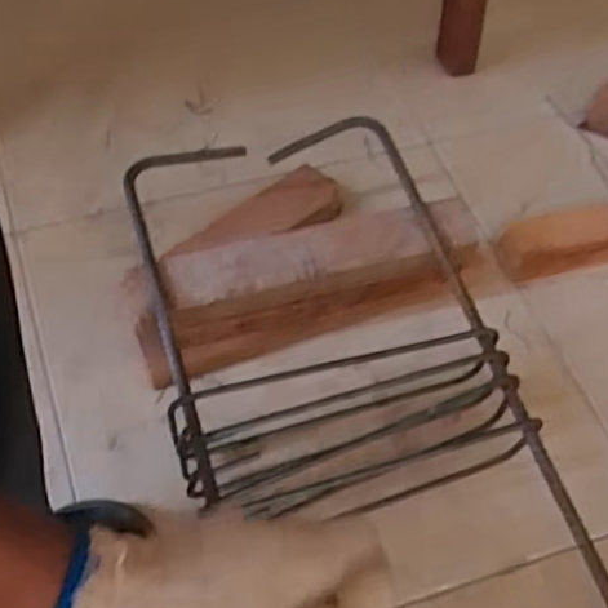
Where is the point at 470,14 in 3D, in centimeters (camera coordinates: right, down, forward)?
(22.1, -38.4, 114.2)

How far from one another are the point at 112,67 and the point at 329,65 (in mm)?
306

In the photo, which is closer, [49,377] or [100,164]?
[49,377]

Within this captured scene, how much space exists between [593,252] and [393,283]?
268 mm

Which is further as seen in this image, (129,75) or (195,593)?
(129,75)

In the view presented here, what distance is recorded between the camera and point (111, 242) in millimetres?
919

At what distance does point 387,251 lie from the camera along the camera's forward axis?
800 mm

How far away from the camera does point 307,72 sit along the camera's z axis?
1.22m

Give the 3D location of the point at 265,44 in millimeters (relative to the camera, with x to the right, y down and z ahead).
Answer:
(-54, -354, 1155)

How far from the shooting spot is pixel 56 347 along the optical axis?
844mm

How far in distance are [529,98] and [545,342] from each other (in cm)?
39.2

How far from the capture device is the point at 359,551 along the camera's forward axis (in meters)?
0.33

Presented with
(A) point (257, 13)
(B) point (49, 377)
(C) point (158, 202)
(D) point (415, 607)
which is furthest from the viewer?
(A) point (257, 13)

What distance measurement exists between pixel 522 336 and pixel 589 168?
0.988 feet

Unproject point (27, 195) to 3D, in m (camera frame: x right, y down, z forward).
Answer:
(-0.320, -0.125, 0.953)

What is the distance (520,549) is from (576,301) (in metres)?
0.30

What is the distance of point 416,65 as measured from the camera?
3.984 ft

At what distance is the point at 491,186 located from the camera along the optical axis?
3.398ft

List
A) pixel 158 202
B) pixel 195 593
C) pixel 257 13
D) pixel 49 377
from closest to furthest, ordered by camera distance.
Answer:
pixel 195 593
pixel 49 377
pixel 158 202
pixel 257 13

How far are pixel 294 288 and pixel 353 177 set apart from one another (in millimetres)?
310

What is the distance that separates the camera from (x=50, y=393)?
31.83 inches

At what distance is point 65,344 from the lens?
845 mm
